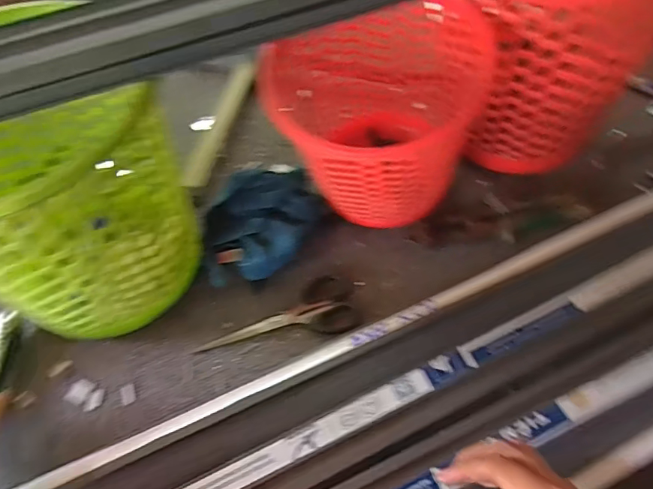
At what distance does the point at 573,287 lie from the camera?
0.48m

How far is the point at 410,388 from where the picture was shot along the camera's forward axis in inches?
17.21

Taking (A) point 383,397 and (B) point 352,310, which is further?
(B) point 352,310

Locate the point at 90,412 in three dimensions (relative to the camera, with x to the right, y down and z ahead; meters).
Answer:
(-0.226, 0.161, 0.465)

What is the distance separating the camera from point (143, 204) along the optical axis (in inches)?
15.77

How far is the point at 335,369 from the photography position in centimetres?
45.3

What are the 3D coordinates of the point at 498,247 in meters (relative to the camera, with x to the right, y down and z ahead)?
(0.187, 0.003, 0.528)

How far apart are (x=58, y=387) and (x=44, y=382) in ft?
0.05

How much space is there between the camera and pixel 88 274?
0.40 metres

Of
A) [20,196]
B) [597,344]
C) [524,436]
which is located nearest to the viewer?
[20,196]

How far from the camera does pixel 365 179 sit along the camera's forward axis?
0.44 metres

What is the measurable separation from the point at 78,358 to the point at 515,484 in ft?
1.38

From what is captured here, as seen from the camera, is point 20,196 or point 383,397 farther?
point 383,397

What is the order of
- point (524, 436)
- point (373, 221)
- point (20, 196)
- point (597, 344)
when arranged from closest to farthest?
point (20, 196) → point (524, 436) → point (597, 344) → point (373, 221)

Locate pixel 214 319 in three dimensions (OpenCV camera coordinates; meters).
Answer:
(-0.120, 0.081, 0.519)

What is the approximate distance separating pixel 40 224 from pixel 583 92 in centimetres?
48.1

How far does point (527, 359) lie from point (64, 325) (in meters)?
0.43

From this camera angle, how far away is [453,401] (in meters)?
0.43

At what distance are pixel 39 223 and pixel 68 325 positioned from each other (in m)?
0.17

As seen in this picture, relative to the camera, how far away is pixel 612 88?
0.47 metres

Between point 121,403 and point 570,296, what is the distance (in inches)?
17.75

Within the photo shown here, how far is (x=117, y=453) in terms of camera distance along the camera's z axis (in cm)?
42.0

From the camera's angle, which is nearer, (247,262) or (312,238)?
(247,262)
